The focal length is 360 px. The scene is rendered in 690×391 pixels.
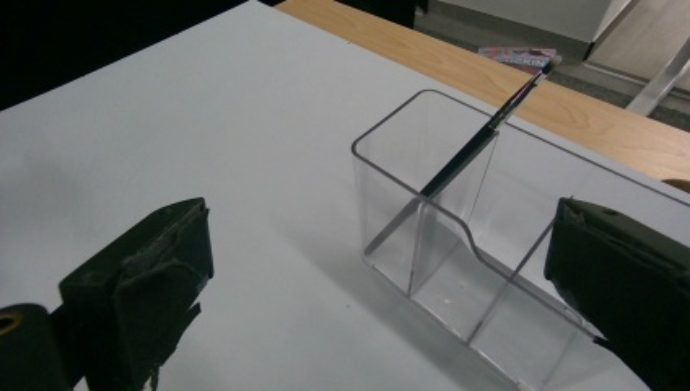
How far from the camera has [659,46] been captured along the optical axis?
1431 millimetres

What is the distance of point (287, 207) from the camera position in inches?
10.64

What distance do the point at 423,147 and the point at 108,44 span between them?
856 mm

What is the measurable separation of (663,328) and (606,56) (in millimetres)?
1782

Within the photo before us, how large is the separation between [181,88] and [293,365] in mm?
316

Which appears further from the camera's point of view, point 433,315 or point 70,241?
point 70,241

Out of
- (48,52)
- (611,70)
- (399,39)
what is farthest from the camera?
(611,70)

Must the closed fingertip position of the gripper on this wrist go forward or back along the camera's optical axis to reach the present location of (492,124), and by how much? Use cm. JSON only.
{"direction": "forward", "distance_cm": 5.1}

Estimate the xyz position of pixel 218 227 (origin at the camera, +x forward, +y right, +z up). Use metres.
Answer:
(0.264, -0.094, -0.024)

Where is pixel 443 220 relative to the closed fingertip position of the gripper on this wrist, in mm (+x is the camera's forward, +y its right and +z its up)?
(26, 30, -3)

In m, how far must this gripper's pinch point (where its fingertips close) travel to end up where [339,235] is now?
0.14

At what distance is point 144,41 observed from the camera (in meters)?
0.83

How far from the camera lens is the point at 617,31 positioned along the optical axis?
4.970 ft

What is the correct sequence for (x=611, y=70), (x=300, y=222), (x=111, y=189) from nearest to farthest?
(x=300, y=222) → (x=111, y=189) → (x=611, y=70)

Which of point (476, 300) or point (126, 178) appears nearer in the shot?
point (476, 300)

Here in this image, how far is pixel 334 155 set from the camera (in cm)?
30.1

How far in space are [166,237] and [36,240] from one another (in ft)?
0.93

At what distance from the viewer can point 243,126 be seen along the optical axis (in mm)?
334

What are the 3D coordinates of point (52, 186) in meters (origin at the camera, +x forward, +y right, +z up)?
(0.303, -0.252, 0.007)

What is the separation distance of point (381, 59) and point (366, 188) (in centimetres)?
26.3

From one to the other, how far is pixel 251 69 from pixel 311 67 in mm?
68

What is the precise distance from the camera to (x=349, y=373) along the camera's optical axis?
0.20 m

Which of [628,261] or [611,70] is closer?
[628,261]

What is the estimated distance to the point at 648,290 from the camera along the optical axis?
6.5 cm

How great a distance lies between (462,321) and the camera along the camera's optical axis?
0.608ft

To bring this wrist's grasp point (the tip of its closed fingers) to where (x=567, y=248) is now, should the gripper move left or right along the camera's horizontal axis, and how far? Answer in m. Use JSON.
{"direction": "right", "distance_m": 0.044}

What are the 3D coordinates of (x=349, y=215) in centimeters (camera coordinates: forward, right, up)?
(26.3, 0.3, -1.5)
